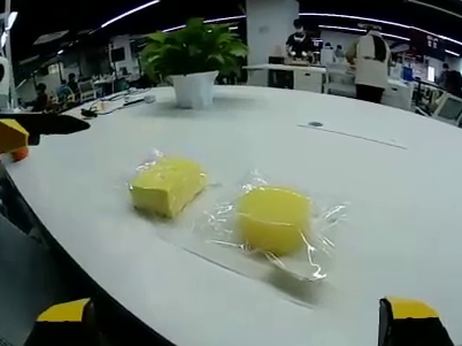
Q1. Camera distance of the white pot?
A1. Looks like 75.6 cm.

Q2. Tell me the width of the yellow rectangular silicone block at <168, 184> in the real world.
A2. I'd say 9.6 cm.

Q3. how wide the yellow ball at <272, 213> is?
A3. It measures about 7.0 cm.

